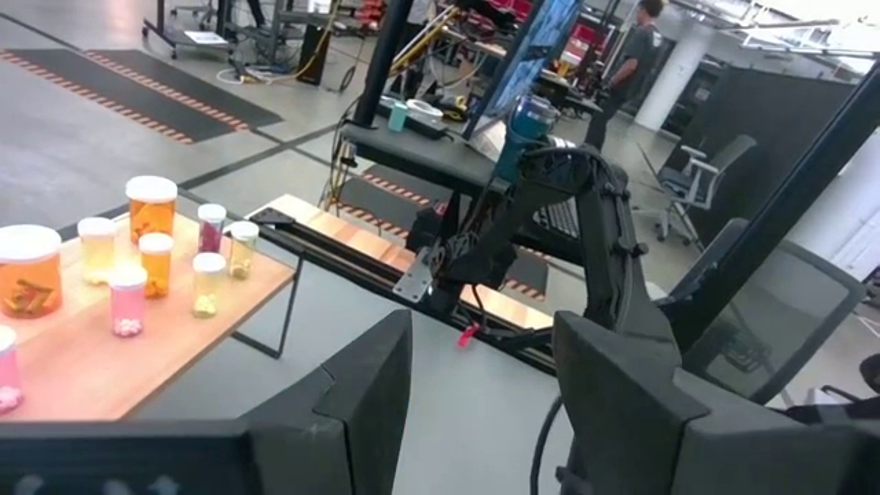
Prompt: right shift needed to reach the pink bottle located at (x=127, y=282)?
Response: no

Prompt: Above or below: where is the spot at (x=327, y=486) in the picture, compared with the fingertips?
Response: In the picture, the spot at (x=327, y=486) is below the fingertips.

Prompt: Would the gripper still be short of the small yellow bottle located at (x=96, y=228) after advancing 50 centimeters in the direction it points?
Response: no

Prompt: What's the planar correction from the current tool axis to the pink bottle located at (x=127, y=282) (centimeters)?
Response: To line the gripper up with the pink bottle located at (x=127, y=282) in its own frame, it should move 26.7 centimeters left and 9.0 centimeters down.

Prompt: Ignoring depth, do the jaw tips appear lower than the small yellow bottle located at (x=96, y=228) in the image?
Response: Yes.

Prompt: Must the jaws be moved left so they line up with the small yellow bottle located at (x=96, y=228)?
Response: yes

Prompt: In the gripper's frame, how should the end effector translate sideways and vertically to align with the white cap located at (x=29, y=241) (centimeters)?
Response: The in-plane displacement from the gripper axis to the white cap located at (x=29, y=241) amounts to 33.8 centimeters left and 5.5 centimeters down.

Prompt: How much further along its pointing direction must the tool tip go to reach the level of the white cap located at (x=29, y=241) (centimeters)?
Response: The white cap located at (x=29, y=241) is 23.2 centimeters ahead.

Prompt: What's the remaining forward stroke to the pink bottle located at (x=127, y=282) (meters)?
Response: It's 0.230 meters.

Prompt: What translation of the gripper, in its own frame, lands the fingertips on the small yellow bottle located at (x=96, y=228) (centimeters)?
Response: Measured from the fingertips in the gripper frame, the small yellow bottle located at (x=96, y=228) lies 31.9 centimeters left, 5.9 centimeters down and 27.7 centimeters forward.

